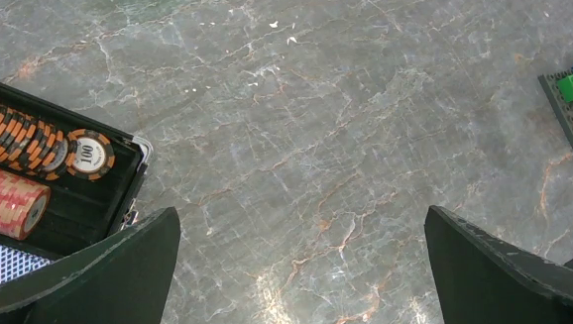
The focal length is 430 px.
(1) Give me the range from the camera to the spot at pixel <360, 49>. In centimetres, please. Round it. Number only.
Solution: 48
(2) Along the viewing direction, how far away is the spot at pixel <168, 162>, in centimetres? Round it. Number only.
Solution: 37
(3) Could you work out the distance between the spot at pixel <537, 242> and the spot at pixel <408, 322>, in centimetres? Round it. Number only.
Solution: 20
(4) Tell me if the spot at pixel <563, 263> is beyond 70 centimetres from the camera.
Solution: No.
